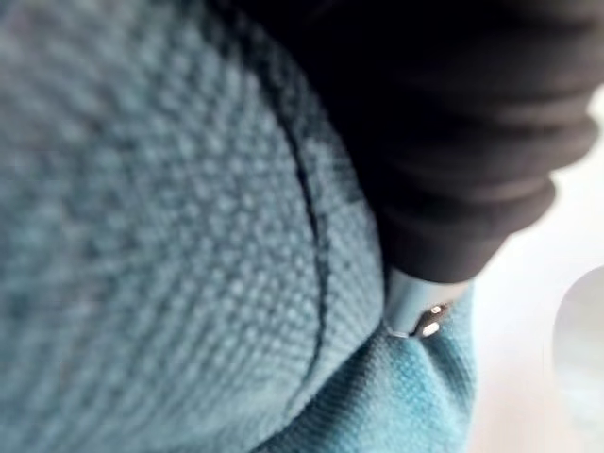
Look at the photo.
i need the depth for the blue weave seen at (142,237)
4.7 cm
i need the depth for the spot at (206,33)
4.8 cm
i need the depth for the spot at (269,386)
6.3 cm
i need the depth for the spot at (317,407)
7.7 cm
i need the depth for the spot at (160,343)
4.9 cm
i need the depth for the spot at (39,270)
4.1 cm
